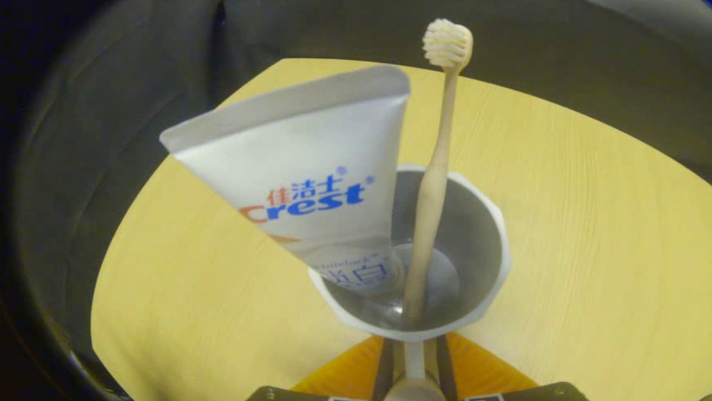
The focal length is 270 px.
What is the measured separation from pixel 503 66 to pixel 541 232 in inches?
10.78

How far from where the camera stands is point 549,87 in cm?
26.6

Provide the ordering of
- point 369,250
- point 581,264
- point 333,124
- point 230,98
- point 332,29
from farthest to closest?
point 230,98 > point 332,29 > point 581,264 > point 369,250 > point 333,124

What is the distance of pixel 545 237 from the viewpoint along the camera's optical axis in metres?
0.186

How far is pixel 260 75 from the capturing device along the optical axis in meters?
0.462

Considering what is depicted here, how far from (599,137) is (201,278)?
521 millimetres

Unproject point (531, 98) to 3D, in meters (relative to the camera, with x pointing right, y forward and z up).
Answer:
(0.238, 0.287, 0.172)

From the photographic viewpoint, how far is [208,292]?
0.741ft

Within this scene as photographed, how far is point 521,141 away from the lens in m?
0.248

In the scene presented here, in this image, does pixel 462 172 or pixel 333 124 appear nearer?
pixel 333 124

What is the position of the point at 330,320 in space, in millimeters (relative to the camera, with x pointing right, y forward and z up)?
(-25, 191, -107)

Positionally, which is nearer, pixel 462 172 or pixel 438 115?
pixel 462 172

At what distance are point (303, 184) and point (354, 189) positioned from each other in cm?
1.0

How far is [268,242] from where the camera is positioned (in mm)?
242

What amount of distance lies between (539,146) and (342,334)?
0.967ft

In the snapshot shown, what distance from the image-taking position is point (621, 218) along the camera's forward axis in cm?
16.9

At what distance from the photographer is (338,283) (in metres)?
0.090

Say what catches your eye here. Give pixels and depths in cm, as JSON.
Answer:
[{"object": "wooden toothbrush", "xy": [431, 180], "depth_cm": 9.9}, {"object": "white cup", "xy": [460, 237], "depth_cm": 12.6}, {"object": "toothpaste tube", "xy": [314, 172], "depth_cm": 4.8}]
